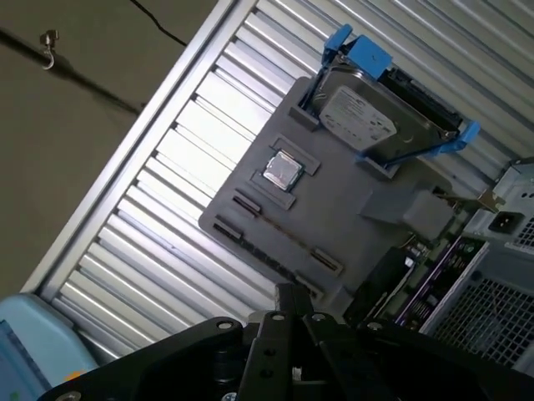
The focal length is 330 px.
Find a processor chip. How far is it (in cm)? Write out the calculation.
Location: (282, 170)
Edge pixels: (270, 161), (296, 180)
Apparent span = sqrt((296 - 270)^2 + (180 - 161)^2) = 32 px
Actual span ≈ 3.5 cm
Distance = focal length * actual span / apparent span = 330 * 3.5 / 32 = 36.1 cm
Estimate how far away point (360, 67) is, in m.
0.216
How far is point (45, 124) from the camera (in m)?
1.151
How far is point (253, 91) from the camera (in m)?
0.372
